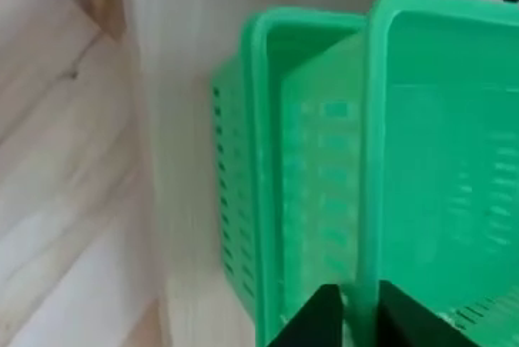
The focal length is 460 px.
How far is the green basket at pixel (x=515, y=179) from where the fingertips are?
150mm
